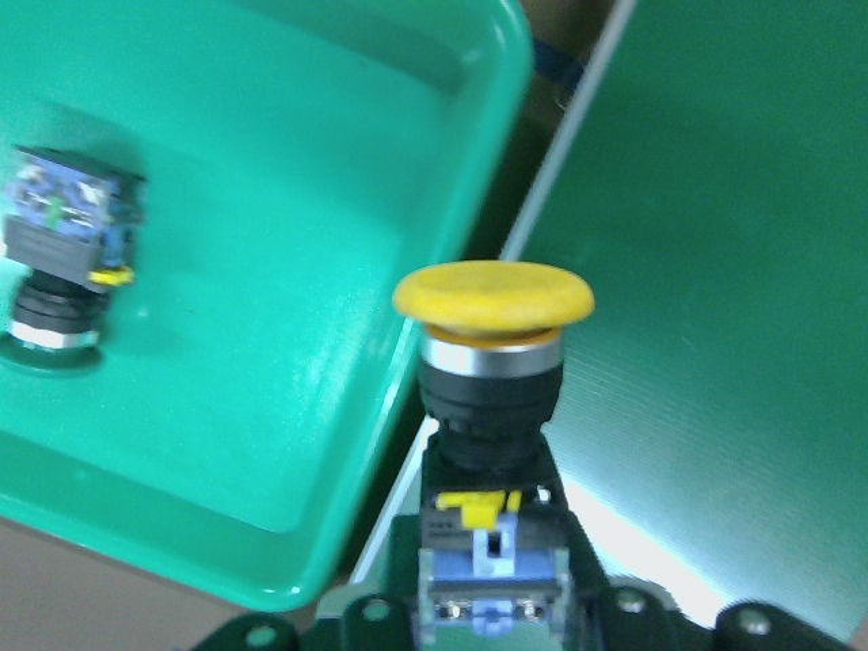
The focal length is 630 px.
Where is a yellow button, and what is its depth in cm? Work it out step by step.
Location: (483, 299)
Opposite edges: (393, 299), (593, 299)
Size in pixels = 593 - 393 = 200 px
Real size: about 4.1 cm
Depth = focal length * real size / size in pixels = 630 * 4.1 / 200 = 12.9 cm
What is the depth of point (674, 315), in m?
0.179
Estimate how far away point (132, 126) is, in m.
0.232
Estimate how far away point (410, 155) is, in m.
0.231
